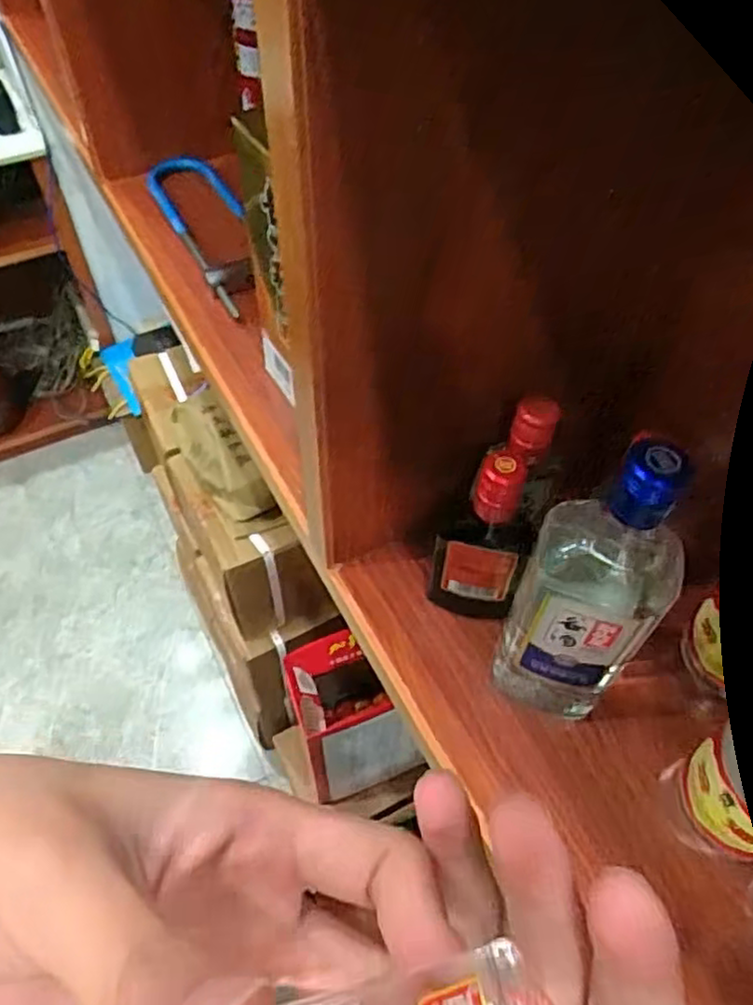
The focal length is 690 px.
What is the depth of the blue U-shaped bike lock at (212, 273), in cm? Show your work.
Endpoints: (147, 173), (240, 316)
Real size: about 20.3 cm
Size in pixels = sqrt((240 - 147)^2 + (316 - 173)^2) = 171 px
Depth = focal length * real size / size in pixels = 690 * 20.3 / 171 = 81.9 cm
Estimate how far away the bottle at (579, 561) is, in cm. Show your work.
Endpoints: (660, 438), (552, 713)
Real size: about 16.0 cm
Size in pixels = sqrt((660 - 552)^2 + (713 - 438)^2) = 295 px
Depth = focal length * real size / size in pixels = 690 * 16.0 / 295 = 37.4 cm
